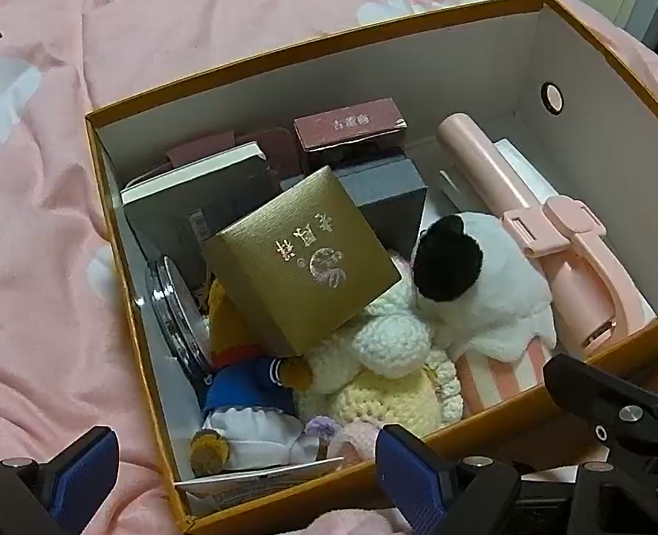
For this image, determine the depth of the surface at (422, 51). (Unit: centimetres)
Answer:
~33.6 cm
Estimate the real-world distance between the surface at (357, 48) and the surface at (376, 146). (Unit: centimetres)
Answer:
~6.7 cm
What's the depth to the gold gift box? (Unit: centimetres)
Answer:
~22.4 cm
